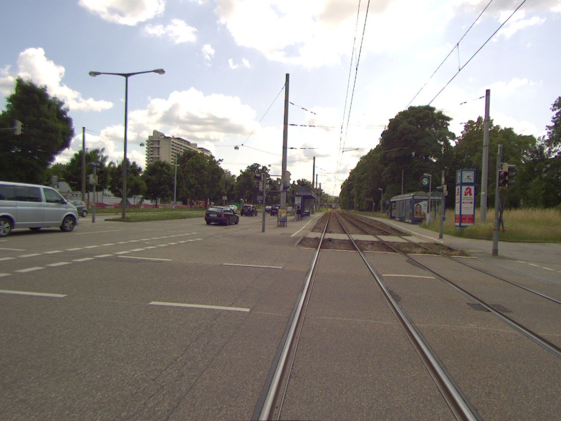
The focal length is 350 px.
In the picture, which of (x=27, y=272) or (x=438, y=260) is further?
(x=438, y=260)

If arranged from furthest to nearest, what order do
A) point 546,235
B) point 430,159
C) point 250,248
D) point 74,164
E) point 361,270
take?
1. point 430,159
2. point 74,164
3. point 546,235
4. point 250,248
5. point 361,270

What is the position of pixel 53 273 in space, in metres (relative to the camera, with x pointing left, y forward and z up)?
(4.23, 6.49, -1.14)

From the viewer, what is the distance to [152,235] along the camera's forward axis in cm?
1425

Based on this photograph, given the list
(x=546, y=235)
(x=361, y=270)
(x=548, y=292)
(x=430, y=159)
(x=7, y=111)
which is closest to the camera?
(x=548, y=292)

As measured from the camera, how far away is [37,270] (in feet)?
22.3

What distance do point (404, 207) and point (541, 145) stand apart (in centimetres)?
3731

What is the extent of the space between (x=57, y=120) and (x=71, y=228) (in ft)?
80.5

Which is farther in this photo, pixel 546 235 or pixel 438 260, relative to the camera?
pixel 546 235

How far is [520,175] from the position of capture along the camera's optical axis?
54.8m

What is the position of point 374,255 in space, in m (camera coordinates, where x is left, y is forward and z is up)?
(-2.93, 10.66, -1.34)

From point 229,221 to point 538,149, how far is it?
5368 centimetres

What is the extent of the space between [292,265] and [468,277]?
13.1ft

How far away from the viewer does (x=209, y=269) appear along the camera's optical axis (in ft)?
24.2

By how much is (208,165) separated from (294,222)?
55.9m

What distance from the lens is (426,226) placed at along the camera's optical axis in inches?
1028

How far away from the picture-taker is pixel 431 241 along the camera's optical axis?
51.5 feet

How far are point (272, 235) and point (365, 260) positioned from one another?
684cm

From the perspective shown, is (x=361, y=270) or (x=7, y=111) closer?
(x=361, y=270)

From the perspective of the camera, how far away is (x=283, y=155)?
25.2 metres

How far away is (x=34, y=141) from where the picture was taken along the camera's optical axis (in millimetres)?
31150

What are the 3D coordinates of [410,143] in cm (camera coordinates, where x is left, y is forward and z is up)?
(-2356, 6229, 1163)

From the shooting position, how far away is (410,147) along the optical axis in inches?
2324
